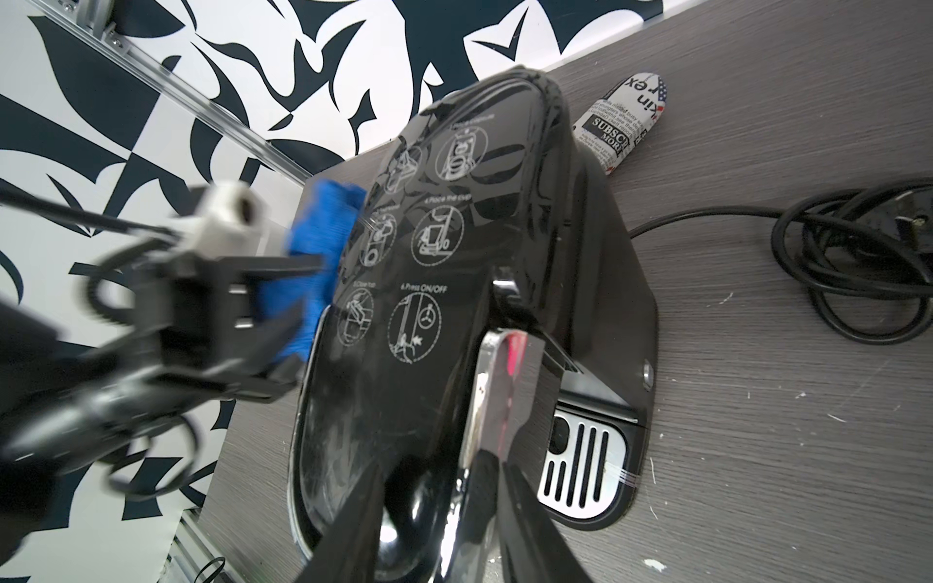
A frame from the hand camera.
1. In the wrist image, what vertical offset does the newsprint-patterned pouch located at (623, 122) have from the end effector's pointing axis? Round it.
9 centimeters up
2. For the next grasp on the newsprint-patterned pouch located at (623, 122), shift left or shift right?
right
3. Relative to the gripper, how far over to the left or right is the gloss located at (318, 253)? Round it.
8 centimeters to the left
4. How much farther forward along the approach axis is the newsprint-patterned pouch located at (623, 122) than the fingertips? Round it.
approximately 27 centimeters
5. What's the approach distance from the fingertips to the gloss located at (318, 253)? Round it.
approximately 12 centimeters
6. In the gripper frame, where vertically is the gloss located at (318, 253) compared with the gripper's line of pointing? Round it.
2 centimeters up
